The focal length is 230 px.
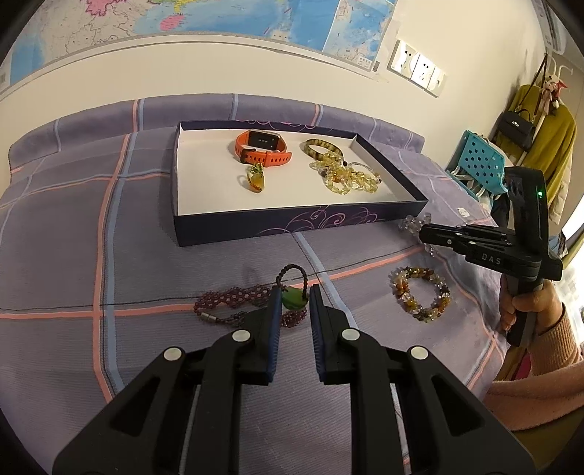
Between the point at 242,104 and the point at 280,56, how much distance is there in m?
0.116

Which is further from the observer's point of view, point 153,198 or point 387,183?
point 387,183

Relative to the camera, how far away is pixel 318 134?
1.102ft

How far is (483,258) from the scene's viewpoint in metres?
0.151

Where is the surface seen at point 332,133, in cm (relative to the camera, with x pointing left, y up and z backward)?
(-6.8, 17.3, -34.5)

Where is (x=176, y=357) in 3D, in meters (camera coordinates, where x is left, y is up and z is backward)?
(0.041, -0.042, -0.063)

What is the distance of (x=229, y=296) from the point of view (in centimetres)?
14.3

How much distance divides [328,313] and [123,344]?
0.122m

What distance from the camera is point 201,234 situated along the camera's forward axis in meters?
0.157

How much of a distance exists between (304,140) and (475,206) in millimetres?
426

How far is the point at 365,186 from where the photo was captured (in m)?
0.285

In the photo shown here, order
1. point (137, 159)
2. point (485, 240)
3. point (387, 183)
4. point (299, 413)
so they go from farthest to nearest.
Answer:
1. point (387, 183)
2. point (137, 159)
3. point (485, 240)
4. point (299, 413)

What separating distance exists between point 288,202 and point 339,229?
57 mm

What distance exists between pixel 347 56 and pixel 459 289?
0.452 meters

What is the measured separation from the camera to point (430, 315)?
167 millimetres

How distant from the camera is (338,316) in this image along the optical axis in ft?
0.302

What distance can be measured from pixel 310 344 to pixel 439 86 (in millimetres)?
741

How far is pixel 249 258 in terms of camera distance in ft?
0.554

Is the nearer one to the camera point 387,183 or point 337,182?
point 337,182

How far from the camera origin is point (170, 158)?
0.226 m

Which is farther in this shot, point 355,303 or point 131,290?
point 355,303

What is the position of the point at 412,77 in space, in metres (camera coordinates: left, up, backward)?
(-0.308, 0.409, -0.408)

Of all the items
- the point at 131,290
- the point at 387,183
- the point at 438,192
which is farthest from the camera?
the point at 438,192
